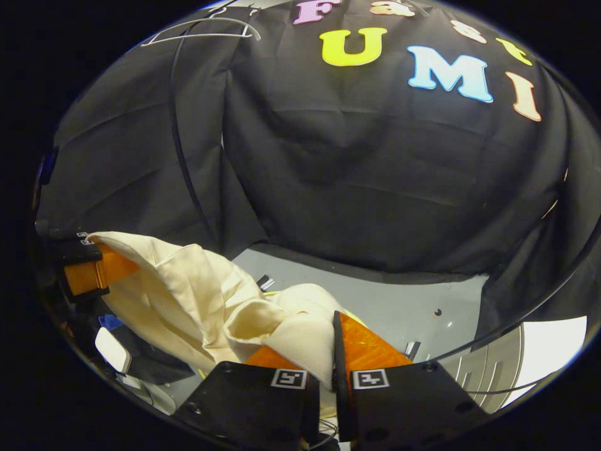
(1) is the point at (314,112) nearer to camera compared to the point at (225,175)
Answer in JSON.
Solution: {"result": true}
(2) For my depth test, please say which of the point at (345,183) and the point at (235,223) is the farther object. Answer in JSON.
Solution: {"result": "point at (235,223)"}
(3) What is the distance between the point at (314,112) and the point at (382,209), measured point to point? Answer in inches. Round it. Answer in JSON.
Solution: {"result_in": 20}
(4) Distance from camera to the point at (385,218): does it exceed 80 inches? Answer in JSON.
Solution: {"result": false}
(5) How far is the point at (382,209) from where the picture was taken? Answer in inches. Round it. Answer in JSON.
Solution: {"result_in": 30}
